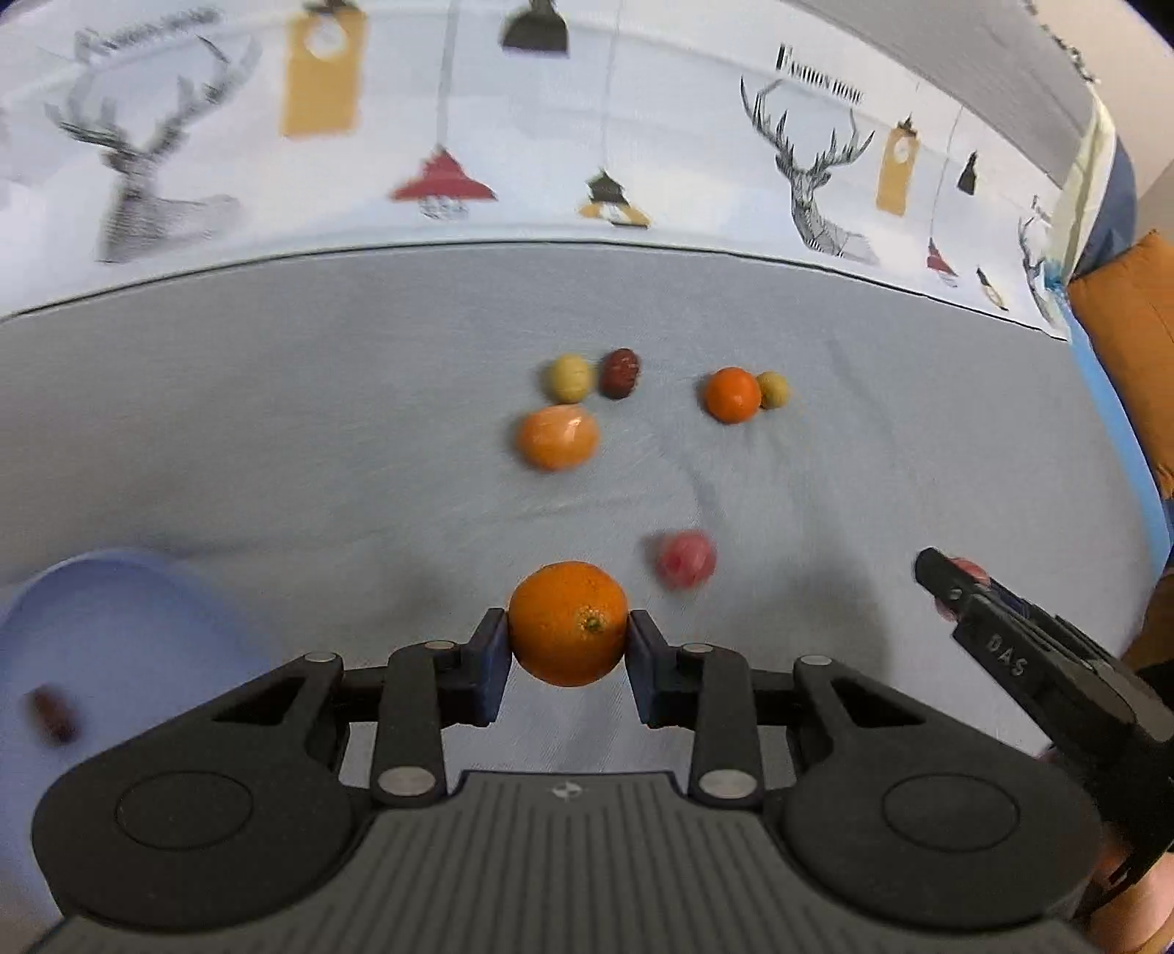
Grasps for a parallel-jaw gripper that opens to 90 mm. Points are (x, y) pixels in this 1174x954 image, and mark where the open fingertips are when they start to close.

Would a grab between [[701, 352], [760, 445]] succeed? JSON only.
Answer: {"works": true}

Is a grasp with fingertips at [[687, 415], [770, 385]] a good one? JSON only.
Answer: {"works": false, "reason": "slips"}

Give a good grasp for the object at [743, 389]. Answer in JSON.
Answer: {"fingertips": [[699, 368], [764, 426]]}

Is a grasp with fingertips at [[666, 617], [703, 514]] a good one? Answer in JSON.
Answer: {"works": true}

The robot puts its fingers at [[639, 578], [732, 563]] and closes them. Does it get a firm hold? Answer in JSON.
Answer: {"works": true}

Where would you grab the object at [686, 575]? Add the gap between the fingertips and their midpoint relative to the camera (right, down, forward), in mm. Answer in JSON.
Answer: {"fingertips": [[657, 522], [712, 601]], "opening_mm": 51, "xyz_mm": [59, 38, 281]}

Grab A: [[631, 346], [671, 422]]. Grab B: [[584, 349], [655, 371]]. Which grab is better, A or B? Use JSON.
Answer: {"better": "B", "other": "slips"}

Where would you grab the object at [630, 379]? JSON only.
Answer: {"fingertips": [[580, 338], [659, 414]]}

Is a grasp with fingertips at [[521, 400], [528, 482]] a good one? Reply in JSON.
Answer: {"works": false, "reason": "slips"}

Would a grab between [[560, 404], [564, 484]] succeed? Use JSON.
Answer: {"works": true}

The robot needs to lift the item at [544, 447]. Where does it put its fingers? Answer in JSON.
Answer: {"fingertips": [[526, 397], [594, 486]]}

